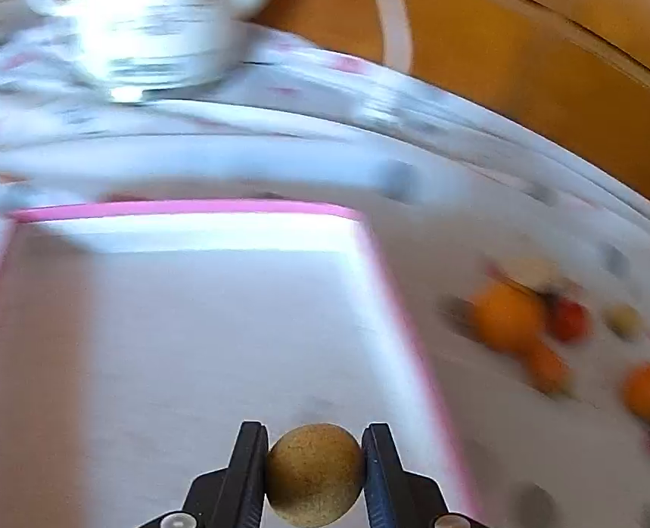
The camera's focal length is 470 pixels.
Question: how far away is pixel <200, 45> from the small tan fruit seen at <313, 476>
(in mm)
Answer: ~357 millimeters

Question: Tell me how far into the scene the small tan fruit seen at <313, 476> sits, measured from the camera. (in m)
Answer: ~0.098 meters

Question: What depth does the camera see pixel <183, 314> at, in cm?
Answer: ~21.5 centimeters

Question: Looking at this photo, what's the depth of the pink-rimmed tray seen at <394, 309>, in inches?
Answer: ~8.5 inches

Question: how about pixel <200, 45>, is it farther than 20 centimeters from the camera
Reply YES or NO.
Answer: YES

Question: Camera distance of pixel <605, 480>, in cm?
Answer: ~20.8 centimeters

